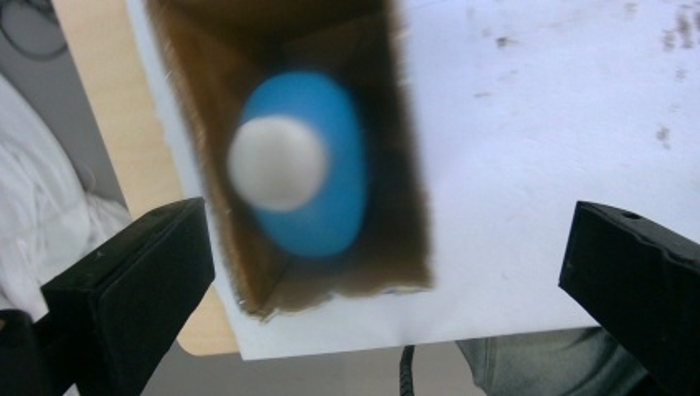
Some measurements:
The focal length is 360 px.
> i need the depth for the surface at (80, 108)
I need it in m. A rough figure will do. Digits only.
1.08
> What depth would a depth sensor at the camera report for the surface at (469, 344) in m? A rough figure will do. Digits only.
0.47
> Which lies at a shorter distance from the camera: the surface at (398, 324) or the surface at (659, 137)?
surface at (659, 137)
